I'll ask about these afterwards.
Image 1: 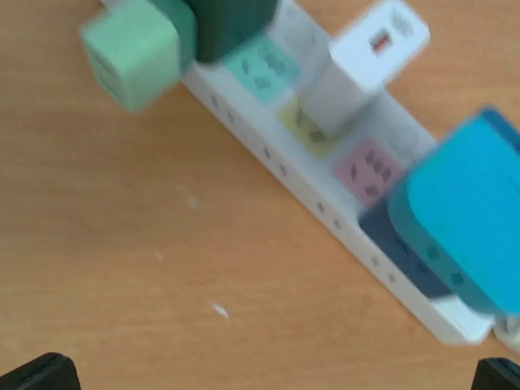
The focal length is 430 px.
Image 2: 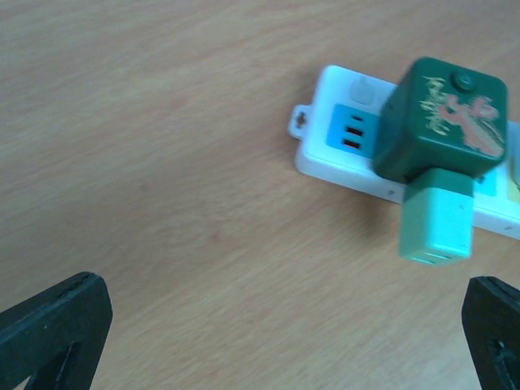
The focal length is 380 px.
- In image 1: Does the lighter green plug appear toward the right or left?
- Left.
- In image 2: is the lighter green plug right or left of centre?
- Right.
